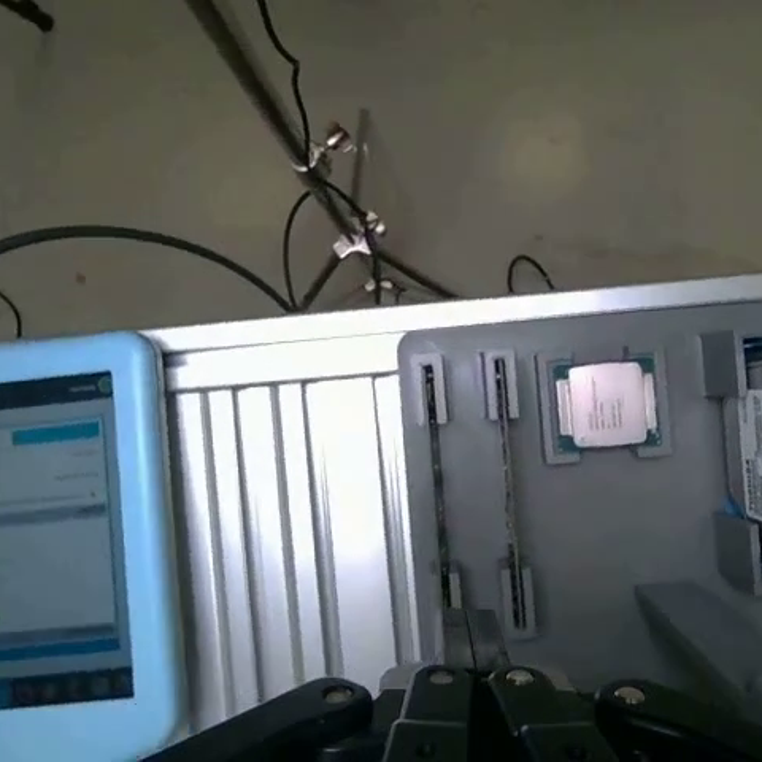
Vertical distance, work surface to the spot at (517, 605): 0.028 m.
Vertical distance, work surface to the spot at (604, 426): 0.023 m.
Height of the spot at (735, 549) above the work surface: 0.029 m.
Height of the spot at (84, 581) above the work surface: 0.038 m.
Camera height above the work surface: 0.345 m.
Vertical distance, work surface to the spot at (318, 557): 0.000 m.
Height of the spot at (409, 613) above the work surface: 0.000 m.
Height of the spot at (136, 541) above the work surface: 0.040 m.
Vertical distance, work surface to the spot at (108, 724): 0.047 m.
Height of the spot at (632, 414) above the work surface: 0.022 m.
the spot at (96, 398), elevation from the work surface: 0.033 m.
